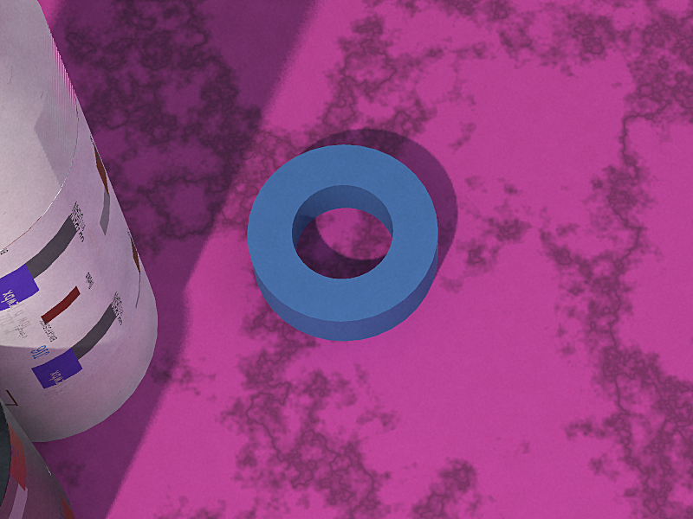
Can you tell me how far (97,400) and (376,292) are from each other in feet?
0.302

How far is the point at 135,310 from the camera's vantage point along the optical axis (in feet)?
1.956

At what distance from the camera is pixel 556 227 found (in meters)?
0.643

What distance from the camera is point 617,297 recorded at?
0.634 metres

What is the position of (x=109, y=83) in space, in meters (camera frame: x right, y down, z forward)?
(-0.080, -0.059, 0.669)

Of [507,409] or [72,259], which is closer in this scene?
[72,259]

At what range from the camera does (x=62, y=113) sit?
478mm

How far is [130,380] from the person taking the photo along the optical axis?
0.620m

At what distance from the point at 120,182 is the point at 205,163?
1.13 inches

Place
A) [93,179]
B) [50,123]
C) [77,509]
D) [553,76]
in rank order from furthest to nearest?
[553,76], [77,509], [93,179], [50,123]

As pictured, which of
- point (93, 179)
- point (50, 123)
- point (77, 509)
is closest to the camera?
point (50, 123)

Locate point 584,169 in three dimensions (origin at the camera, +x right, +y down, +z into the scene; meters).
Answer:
(0.078, -0.030, 0.650)

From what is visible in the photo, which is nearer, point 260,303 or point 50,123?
point 50,123

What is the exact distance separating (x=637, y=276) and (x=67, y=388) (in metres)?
0.185

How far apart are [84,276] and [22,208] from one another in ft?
0.204

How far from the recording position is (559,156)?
65.2 cm

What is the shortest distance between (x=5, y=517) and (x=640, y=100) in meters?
0.263

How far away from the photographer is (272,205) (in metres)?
0.630

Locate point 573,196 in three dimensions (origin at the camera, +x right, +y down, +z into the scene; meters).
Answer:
(0.074, -0.020, 0.647)

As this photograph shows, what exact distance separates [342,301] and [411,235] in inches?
1.20

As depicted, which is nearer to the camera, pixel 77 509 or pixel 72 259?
pixel 72 259

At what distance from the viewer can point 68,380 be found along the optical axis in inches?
22.90

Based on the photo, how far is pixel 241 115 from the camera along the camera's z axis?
2.174 ft
